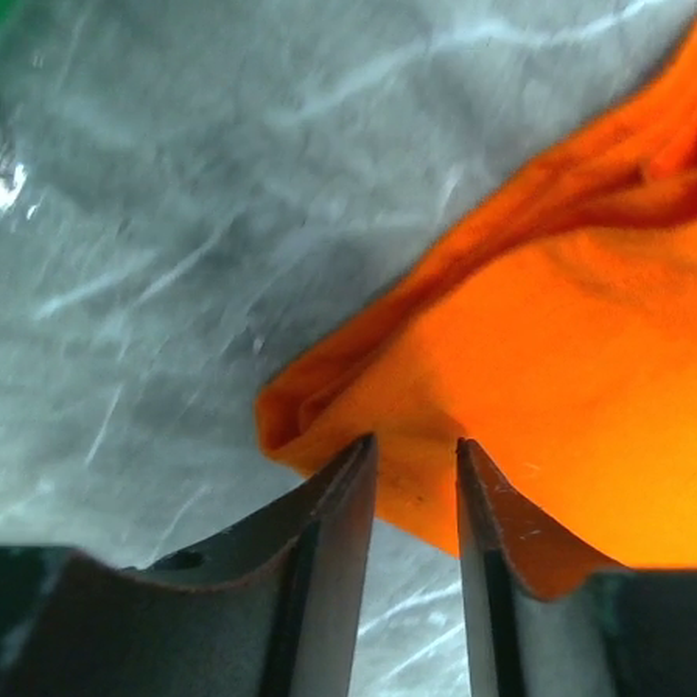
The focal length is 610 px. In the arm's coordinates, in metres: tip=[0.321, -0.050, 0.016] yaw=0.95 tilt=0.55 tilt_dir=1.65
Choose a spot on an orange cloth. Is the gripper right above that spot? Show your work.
Orange cloth: at (679, 327)
Where the gripper would land: (405, 439)
Gap right in the picture ≈ 0.080 m
Gap up in the picture ≈ 0.018 m
Picture right, in the arm's axes = (cos(yaw), sin(yaw)) = (cos(0.95), sin(0.95)) = (0.582, 0.813)
Picture up, in the arm's axes = (-sin(yaw), cos(yaw)) = (-0.813, 0.582)
Move = gap right × picture right + gap up × picture up = 0.080 × (0.582, 0.813) + 0.018 × (-0.813, 0.582) = (0.032, 0.076) m
Goal = tip + move = (0.321, -0.050) + (0.032, 0.076) = (0.353, 0.026) m
Length of the move = √(0.032² + 0.076²) = 0.082 m
Lined up (within 0.02 m)? 0.082 ≥ 0.02, so no
